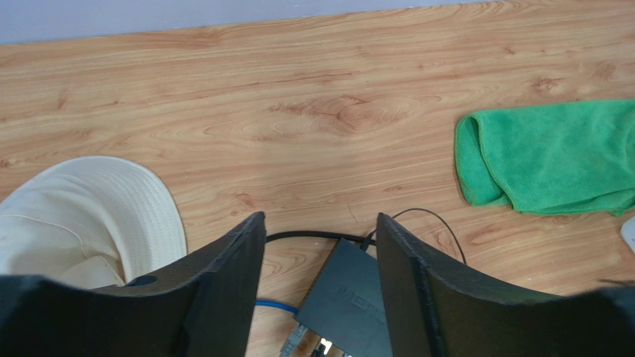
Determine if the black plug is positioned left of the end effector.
no
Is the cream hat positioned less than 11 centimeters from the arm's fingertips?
no
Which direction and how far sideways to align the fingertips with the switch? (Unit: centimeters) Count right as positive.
+3.1
